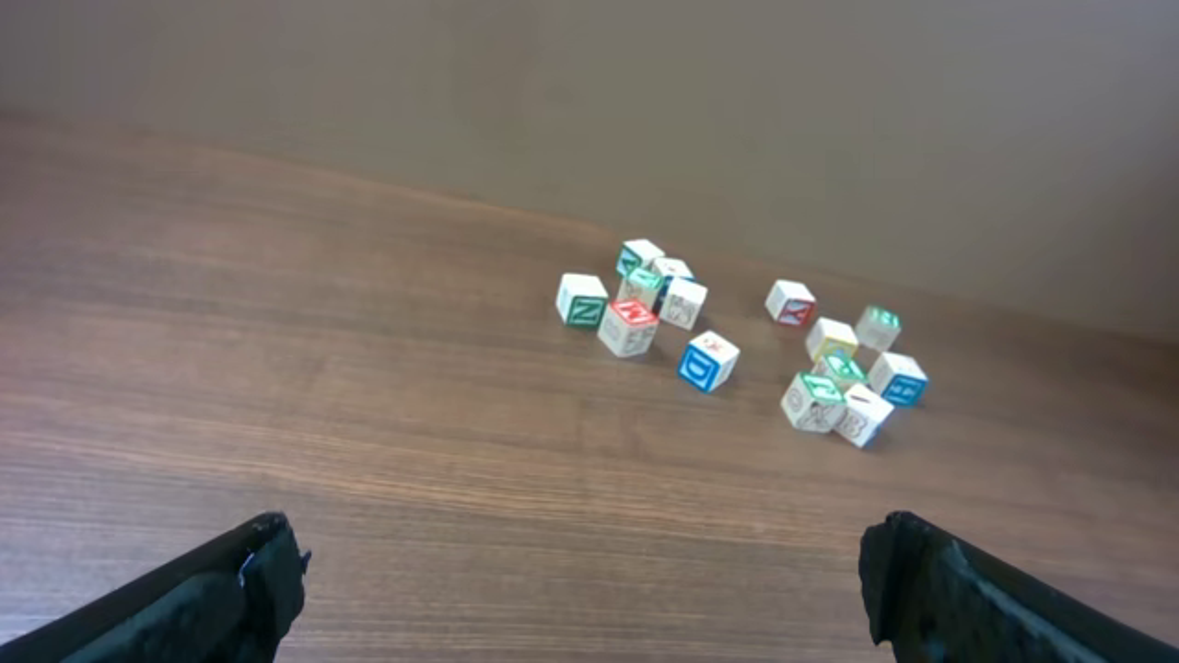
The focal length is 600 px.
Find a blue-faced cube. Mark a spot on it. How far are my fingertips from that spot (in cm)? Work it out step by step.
Where the fingertips would meet: at (585, 543), depth ≈ 9.5 cm
Blue-faced cube: at (710, 352), depth ≈ 43.0 cm
Ahead = object depth − fingertip depth = 43.0 − 9.5 = 33.5 cm
Right of the fingertips ≈ 8.6 cm
Down from the fingertips ≈ -1.9 cm
Total distance = √(ahead² + right² + down²) = √(33.5² + 8.6² + (-1.9)²) = 34.6 cm
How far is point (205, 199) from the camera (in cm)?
47.7
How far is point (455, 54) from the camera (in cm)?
53.1
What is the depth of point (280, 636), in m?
0.090
